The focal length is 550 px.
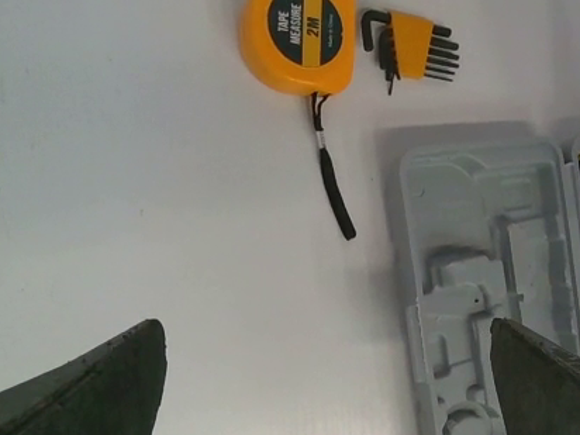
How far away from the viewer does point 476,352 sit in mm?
310

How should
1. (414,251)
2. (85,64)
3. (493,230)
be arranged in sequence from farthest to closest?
(493,230)
(414,251)
(85,64)

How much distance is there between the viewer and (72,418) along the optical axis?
0.097 m

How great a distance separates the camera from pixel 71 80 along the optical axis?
0.263 metres

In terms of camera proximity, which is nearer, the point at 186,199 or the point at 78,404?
the point at 78,404

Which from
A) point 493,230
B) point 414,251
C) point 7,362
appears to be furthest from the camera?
point 493,230

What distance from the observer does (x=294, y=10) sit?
0.283 meters

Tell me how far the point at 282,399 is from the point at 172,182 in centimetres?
12.4

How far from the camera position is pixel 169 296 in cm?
26.9

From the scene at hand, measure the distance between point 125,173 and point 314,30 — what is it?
118mm

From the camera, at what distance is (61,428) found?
93 millimetres

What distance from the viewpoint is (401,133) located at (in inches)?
12.64

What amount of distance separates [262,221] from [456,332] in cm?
13.1

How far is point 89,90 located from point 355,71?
140 mm

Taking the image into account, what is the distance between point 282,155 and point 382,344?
0.391 ft

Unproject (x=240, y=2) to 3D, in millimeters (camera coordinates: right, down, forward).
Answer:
(-25, -110, 294)

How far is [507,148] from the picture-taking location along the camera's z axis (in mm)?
323

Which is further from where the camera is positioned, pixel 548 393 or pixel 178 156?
pixel 178 156

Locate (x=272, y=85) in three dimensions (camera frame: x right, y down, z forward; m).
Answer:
(-0.008, -0.068, 0.291)

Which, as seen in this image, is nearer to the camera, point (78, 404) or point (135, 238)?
point (78, 404)

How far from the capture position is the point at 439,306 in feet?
1.018

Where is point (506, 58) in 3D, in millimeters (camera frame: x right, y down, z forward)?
(140, -103, 352)

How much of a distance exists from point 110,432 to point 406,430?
0.769 ft
